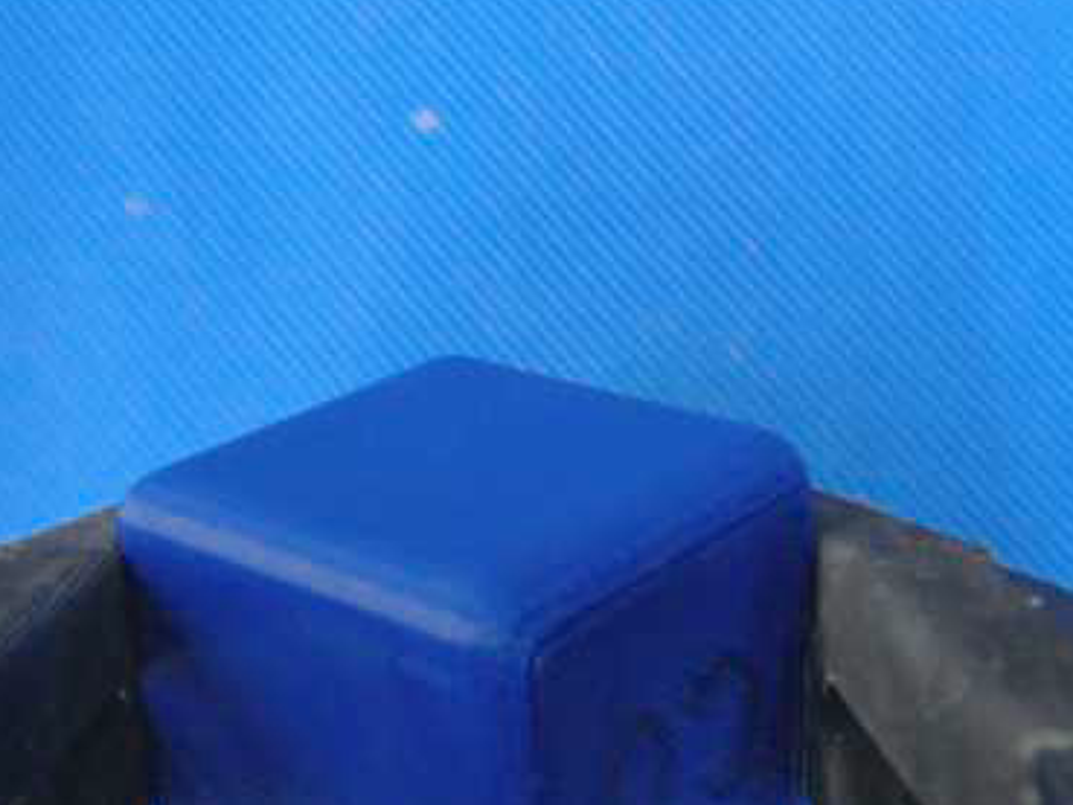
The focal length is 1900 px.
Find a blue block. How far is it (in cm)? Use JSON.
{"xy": [469, 690], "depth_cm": 12.0}
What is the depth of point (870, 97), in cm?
19.9
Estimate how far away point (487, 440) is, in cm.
14.7
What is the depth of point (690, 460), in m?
0.14
